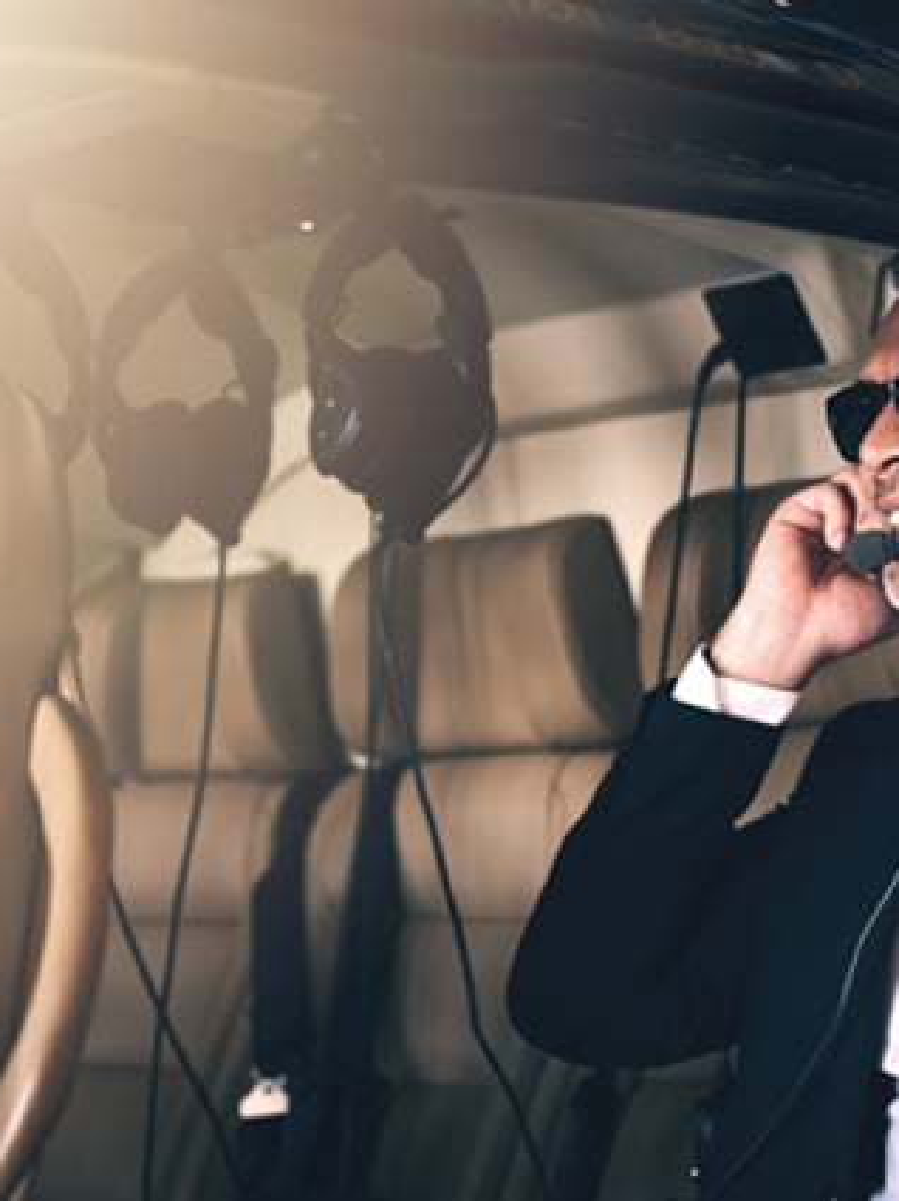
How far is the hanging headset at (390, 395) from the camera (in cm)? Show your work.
Edges: (394, 198), (407, 542)
Real span ≈ 27.4 cm
Apparent span = sqrt((407 - 394)^2 + (542 - 198)^2) = 344 px
Focal length ≈ 1990 px
Distance = focal length * real span / apparent span = 1990 * 27.4 / 344 = 158.5 cm
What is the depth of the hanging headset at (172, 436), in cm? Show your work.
Edges: (185, 252), (167, 533)
Real span ≈ 27.5 cm
Apparent span = sqrt((185 - 167)^2 + (533 - 252)^2) = 282 px
Distance = focal length * real span / apparent span = 1990 * 27.5 / 282 = 194.1 cm
